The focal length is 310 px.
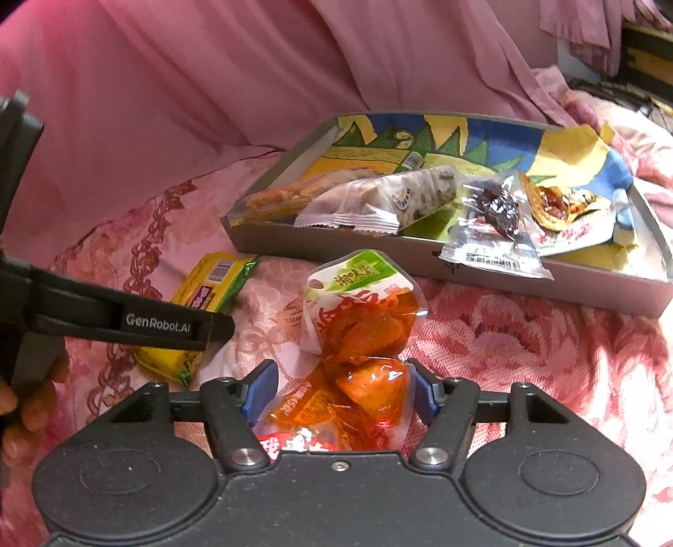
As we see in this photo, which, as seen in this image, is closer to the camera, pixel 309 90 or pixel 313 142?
pixel 313 142

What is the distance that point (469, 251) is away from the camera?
0.141m

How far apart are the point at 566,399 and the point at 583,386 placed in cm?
1.4

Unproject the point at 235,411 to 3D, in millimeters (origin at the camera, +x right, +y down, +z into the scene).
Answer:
(-27, 32, 74)

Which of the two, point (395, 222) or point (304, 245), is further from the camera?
point (304, 245)

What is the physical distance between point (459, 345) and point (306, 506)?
0.139 m

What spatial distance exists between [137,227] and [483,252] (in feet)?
1.178

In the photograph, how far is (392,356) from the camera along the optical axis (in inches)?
4.90

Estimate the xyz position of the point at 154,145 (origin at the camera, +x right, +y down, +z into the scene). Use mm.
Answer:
(-304, -237, 410)

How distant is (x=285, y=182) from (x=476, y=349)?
0.805 ft

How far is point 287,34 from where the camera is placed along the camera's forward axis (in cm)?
36.5

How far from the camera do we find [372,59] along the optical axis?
0.404m

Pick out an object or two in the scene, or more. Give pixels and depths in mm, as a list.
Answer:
- orange snack pouch [358, 358]: 120 mm

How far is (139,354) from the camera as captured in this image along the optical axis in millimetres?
182

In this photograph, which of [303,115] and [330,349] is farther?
[303,115]

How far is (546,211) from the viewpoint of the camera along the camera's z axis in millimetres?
198

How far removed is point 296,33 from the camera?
36.8 centimetres

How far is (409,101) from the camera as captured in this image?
45.5cm
